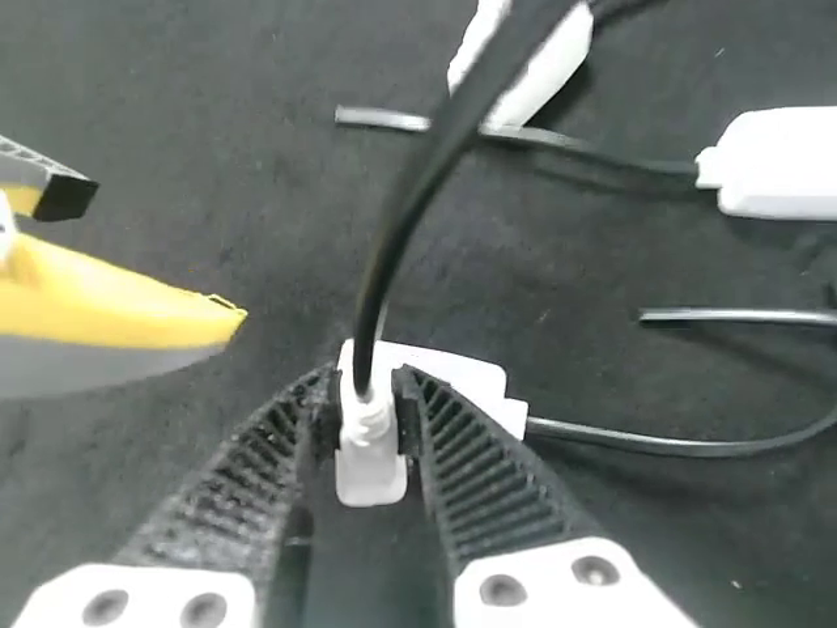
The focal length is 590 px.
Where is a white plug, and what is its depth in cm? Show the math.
Location: (768, 166)
Edge pixels: (766, 110), (766, 217)
Apparent size = 217 - 110 = 107 px
True size ≈ 3.3 cm
Distance = focal length · true size / apparent size = 590 · 3.3 / 107 = 18.2 cm
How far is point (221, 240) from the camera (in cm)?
22.1
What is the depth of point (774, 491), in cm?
16.3
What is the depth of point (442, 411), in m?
0.115
